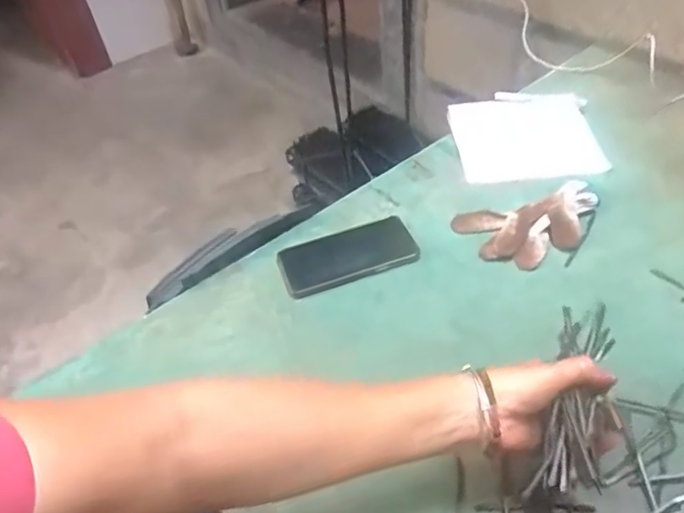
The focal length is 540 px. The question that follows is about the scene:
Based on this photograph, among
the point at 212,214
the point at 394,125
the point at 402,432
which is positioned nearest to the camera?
the point at 402,432

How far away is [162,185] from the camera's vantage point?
179.1cm

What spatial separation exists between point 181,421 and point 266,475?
6.4 centimetres

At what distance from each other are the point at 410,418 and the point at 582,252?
0.369 meters

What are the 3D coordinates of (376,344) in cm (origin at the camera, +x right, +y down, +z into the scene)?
(3.7, 9.5, 57.9)

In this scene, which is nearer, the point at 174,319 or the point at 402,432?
the point at 402,432

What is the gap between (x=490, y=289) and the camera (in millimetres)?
612

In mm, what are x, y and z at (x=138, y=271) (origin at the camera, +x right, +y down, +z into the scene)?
(-596, 43, 1590)

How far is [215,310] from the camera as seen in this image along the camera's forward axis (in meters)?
0.615

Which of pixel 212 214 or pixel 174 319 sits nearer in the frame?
pixel 174 319

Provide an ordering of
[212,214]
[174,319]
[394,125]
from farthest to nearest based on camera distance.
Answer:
[212,214] → [394,125] → [174,319]

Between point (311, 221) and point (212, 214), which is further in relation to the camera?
point (212, 214)

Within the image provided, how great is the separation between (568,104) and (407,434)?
0.656m

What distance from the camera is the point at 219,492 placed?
12.36 inches

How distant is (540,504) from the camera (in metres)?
0.457

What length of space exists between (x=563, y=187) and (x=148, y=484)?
60.6 centimetres

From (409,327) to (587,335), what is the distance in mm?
185

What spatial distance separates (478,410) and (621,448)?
0.177 m

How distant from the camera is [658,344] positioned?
1.796 feet

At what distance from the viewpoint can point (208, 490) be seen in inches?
12.16

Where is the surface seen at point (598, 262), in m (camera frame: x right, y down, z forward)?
(0.292, 0.006, 0.611)

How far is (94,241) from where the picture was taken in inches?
71.64

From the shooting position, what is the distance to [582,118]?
0.815 m
